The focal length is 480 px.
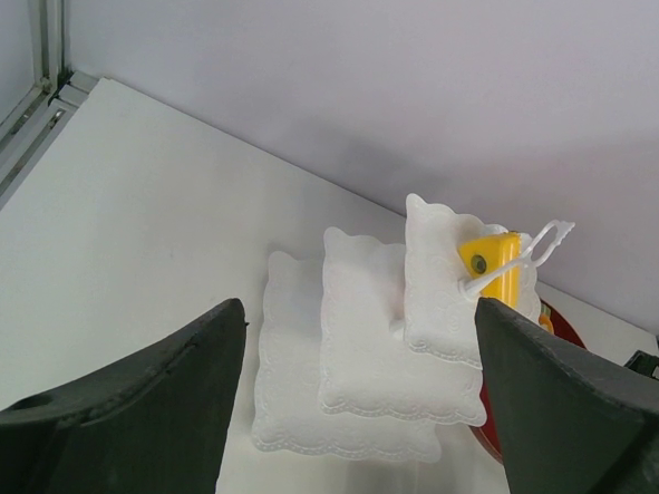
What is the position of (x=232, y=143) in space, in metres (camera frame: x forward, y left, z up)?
(0.707, 0.139, 0.150)

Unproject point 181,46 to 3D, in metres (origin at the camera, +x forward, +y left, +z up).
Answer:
(0.612, 0.183, 0.250)

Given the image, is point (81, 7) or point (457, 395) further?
point (81, 7)

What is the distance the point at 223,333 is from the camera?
12.8cm

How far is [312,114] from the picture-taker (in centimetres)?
65.7

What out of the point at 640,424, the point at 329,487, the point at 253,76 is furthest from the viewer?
the point at 253,76

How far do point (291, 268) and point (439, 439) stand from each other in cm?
30.2

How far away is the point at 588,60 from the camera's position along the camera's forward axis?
1.689ft

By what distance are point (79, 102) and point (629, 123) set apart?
707 mm

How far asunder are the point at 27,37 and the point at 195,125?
0.21 meters

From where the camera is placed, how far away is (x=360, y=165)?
71.7 cm

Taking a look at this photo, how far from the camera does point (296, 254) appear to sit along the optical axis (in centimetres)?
66.5

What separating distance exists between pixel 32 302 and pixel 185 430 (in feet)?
1.60

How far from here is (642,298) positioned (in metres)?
0.85

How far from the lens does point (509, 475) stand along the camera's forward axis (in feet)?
0.38

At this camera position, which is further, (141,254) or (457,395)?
(141,254)

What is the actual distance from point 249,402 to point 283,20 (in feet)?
1.43

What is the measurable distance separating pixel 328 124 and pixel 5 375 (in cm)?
46.3

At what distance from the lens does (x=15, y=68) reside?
605mm

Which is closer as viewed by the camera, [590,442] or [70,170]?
[590,442]

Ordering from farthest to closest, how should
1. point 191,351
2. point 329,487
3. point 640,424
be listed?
point 329,487 → point 191,351 → point 640,424

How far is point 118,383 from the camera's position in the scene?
0.09 metres

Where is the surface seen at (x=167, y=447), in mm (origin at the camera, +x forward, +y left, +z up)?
(93, 31, -38)
